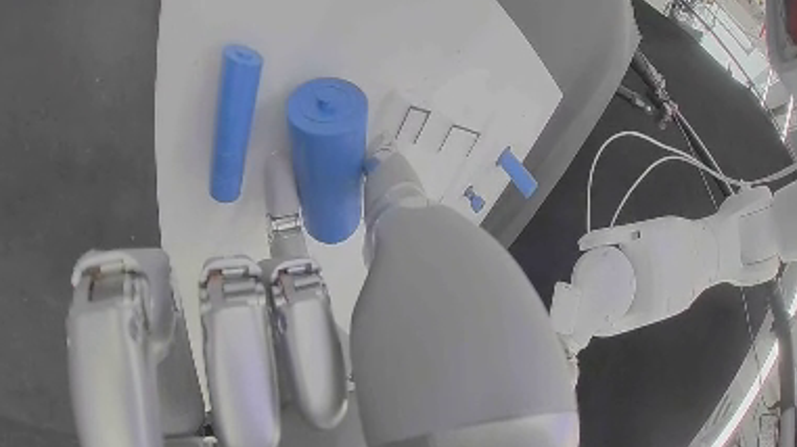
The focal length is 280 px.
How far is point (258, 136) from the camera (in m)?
0.117
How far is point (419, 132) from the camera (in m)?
0.166
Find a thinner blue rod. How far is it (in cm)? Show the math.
Location: (237, 120)
Edge pixels: (226, 202), (243, 46)
Size in the image = √((243 - 226)² + (202 - 46)²) = 157 px
Actual size ≈ 5.1 cm
Distance from the camera = focal length · actual size / size in the image = 280 · 5.1 / 157 = 9.1 cm
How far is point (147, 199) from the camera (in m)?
0.106
